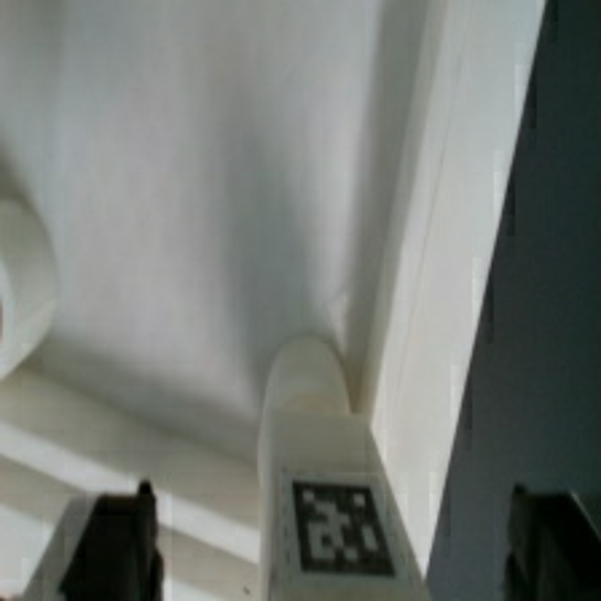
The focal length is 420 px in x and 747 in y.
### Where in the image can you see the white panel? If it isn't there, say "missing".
215,242

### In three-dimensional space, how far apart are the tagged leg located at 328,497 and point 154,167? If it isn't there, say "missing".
about 9.7 centimetres

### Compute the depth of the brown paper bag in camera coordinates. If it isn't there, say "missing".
missing

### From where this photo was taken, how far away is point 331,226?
about 15.7 centimetres

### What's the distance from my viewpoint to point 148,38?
about 14.8 centimetres

